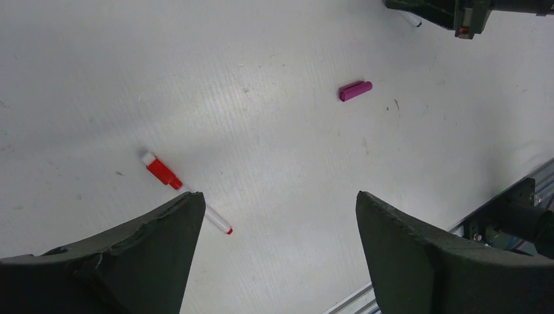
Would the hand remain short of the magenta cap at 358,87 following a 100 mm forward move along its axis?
yep
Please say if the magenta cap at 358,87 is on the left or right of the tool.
Going by the photo, right.
